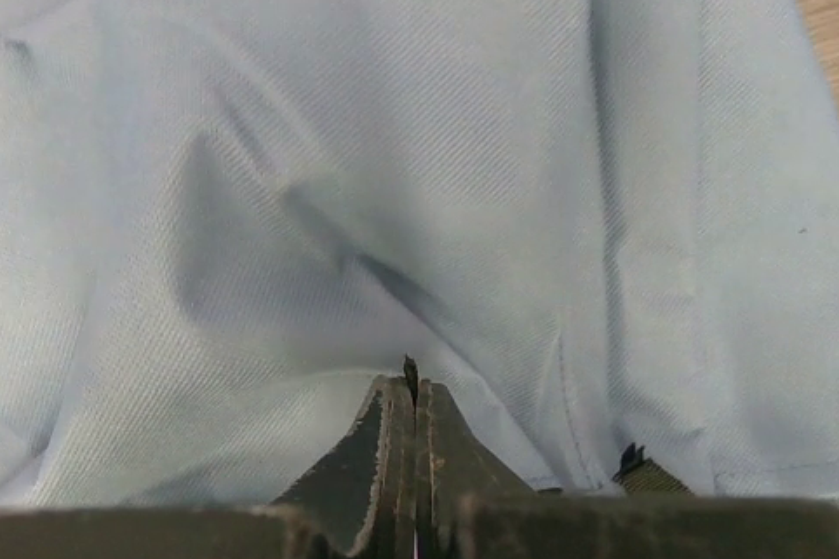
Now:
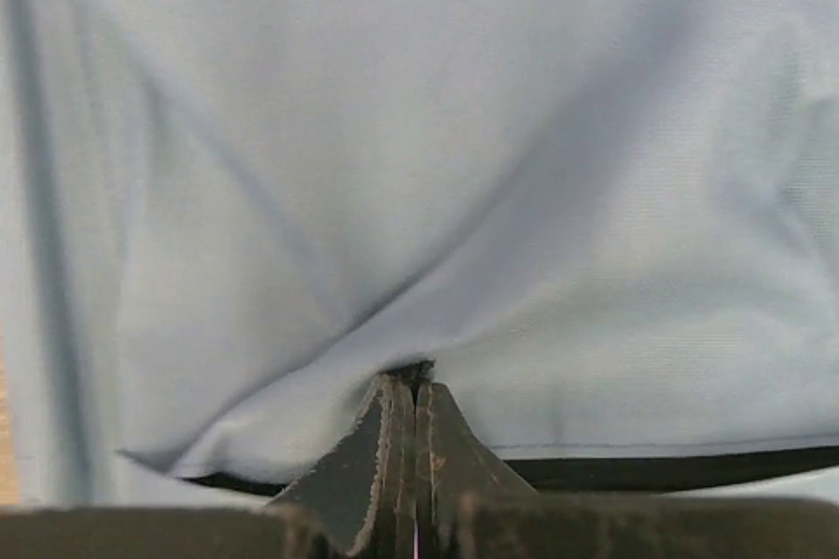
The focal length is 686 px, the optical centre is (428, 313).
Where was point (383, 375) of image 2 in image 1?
moved
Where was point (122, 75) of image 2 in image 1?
out of view
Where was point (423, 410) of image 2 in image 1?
on the gripper
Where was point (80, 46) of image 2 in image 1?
out of view
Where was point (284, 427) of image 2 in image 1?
hidden
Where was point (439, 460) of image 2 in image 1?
on the gripper
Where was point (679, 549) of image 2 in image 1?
on the gripper
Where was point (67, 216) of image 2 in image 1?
out of view
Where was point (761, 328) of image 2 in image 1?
hidden
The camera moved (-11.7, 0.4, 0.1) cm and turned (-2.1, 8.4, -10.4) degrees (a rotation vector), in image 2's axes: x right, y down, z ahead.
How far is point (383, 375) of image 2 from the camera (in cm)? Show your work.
In image 1: it moved, so can't triangulate
Depth: about 15.6 cm
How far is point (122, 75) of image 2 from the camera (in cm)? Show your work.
In image 1: out of view, so can't triangulate
Depth: about 15.3 cm
